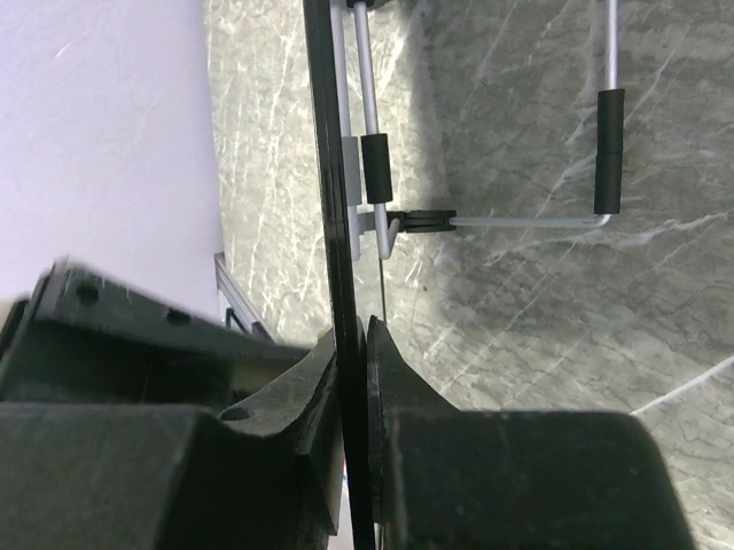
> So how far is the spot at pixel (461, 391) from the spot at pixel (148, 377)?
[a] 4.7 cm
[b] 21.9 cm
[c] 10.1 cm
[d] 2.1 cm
b
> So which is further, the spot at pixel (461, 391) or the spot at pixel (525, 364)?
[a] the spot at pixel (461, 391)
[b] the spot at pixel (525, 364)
a
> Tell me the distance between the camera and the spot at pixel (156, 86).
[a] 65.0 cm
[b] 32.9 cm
a
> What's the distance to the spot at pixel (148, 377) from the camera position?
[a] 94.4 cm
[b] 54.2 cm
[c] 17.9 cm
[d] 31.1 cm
c
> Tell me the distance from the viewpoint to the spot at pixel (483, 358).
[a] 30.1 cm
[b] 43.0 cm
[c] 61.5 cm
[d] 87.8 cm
a
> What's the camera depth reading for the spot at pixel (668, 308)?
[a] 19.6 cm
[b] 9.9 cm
a
